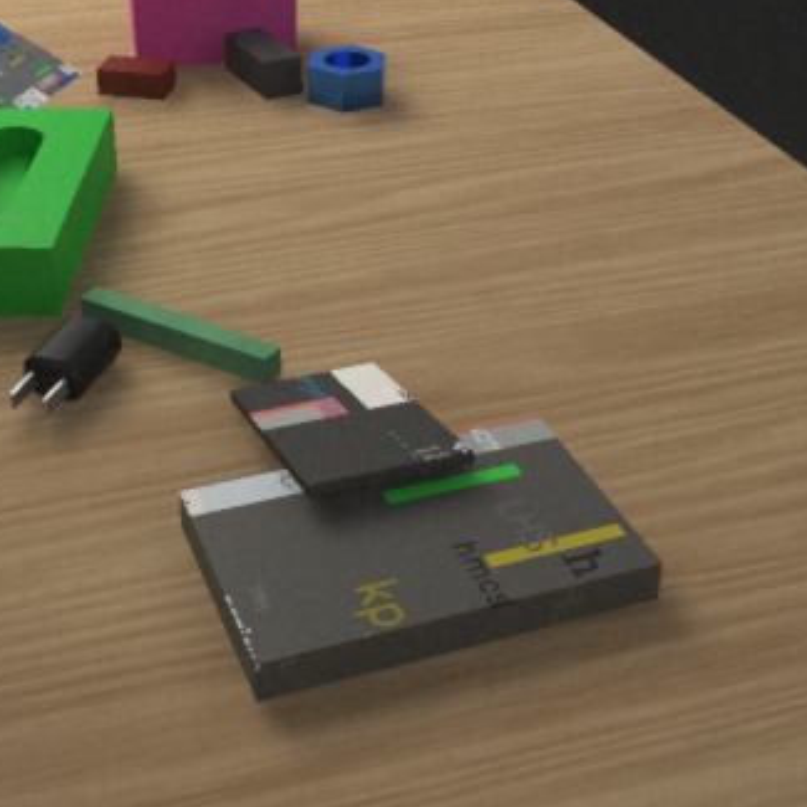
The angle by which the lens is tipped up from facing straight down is 56 deg.
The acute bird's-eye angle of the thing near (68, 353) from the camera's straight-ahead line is 16 deg.
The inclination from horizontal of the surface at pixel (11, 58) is 26 deg.
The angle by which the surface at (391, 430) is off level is 12 deg.
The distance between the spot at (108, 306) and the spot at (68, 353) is 45 mm.
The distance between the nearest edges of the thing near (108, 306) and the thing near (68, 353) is 13 mm.
